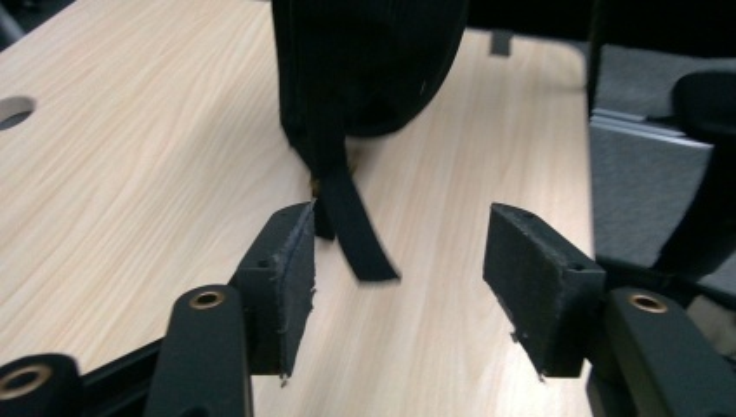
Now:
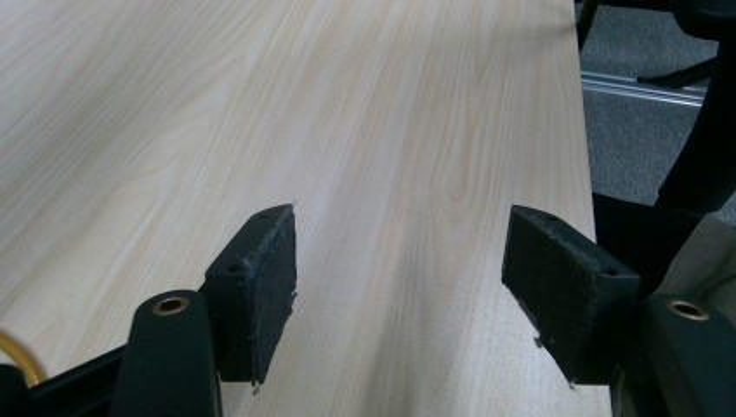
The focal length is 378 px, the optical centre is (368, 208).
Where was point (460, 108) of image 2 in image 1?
[486, 207]
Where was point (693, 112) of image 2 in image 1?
[700, 153]
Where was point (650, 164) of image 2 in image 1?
[655, 203]
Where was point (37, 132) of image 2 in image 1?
[129, 213]
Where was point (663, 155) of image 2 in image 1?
[669, 195]
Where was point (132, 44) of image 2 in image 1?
[201, 127]
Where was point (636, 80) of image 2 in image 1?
[645, 119]
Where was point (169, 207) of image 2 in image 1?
hidden
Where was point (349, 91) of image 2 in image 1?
[391, 185]
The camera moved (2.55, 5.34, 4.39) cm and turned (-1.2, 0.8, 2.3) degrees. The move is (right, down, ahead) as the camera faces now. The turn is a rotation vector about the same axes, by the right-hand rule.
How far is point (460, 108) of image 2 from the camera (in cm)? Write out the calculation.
Match in image 1: (486, 207)
Lens distortion: small
With the camera's turn undone = (486, 207) rotated by (1.2, -0.8, -2.3) degrees = (480, 194)
Shift in y = 194 - 108 = 86 px
Pixels from centre = 194 - 208 = -14 px
Depth = (focal length * move down - pixels from centre * move ahead) / shift = (378 * 5.34 - (-14) * 4.39) / 86 = (2018.52 - (-61.46)) / 86 = 2079.98 / 86 = 24.2 cm
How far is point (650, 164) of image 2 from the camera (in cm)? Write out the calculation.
Match in image 1: (655, 203)
Lens distortion: small
With the camera's turn undone = (655, 203) rotated by (1.2, -0.8, -2.3) degrees = (646, 184)
Shift in y = 184 - 164 = 20 px
Pixels from centre = 184 - 208 = -24 px
Depth = (focal length * move down - pixels from centre * move ahead) / shift = (378 * 5.34 - (-24) * 4.39) / 20 = (2018.52 - (-105.36)) / 20 = 2123.88 / 20 = 106.2 cm
